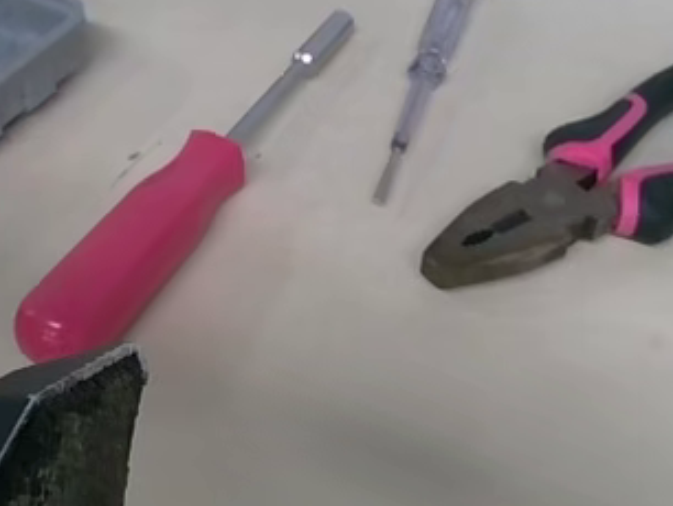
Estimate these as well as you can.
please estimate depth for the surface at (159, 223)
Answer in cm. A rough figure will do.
24 centimeters.
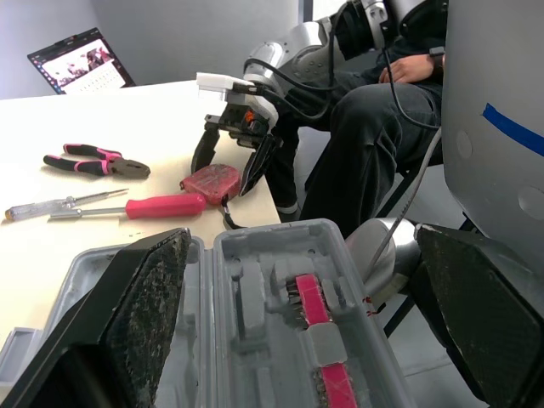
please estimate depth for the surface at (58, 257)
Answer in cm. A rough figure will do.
31 centimeters.
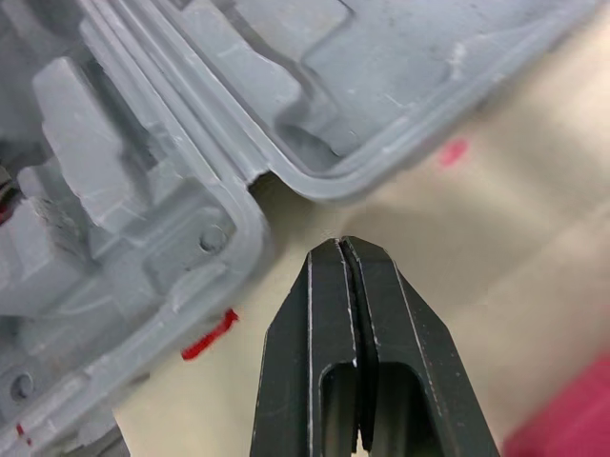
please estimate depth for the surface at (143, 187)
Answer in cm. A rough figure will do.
11 centimeters.
